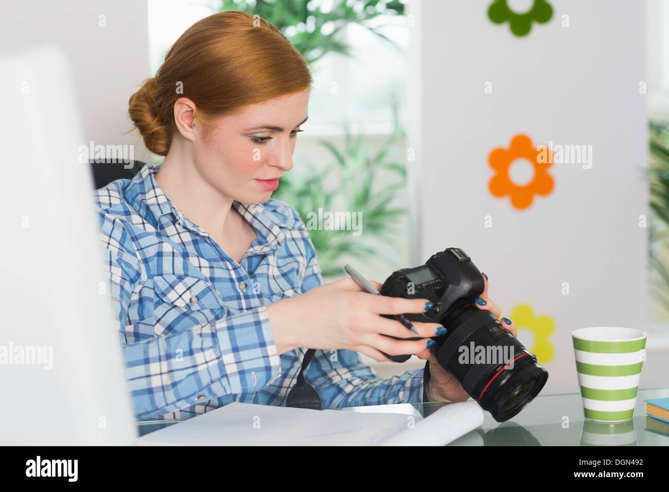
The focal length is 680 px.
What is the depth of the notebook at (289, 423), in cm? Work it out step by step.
Endpoints: (171, 425), (482, 423)
True size ≈ 34.1 cm
Size in the image = √((482 − 171)² + (425 − 423)²) = 311 px
Distance = focal length × true size ÷ size in the image = 680 × 34.1 ÷ 311 = 74.6 cm
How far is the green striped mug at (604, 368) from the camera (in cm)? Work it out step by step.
Endpoints: (608, 326), (608, 422)
True size ≈ 11.4 cm
Size in the image = 422 − 326 = 96 px
Distance = focal length × true size ÷ size in the image = 680 × 11.4 ÷ 96 = 80.8 cm
